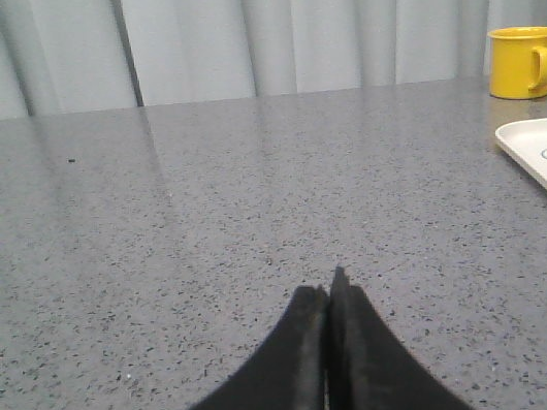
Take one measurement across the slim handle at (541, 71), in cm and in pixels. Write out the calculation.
Real size ≈ 4.0 cm
Endpoints: (540, 86), (544, 47)
Apparent size = sqrt((544 - 540)^2 + (86 - 47)^2) = 39 px
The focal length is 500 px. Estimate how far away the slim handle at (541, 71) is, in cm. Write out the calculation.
Distance = focal length * real size / apparent size = 500 * 4.0 / 39 = 51.3 cm
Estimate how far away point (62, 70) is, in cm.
66.3
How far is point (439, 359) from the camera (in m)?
0.21
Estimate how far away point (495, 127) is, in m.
0.49
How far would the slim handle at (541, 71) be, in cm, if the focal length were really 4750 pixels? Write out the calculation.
Distance = focal length * real size / apparent size = 4750 * 4.0 / 39 = 487.2 cm
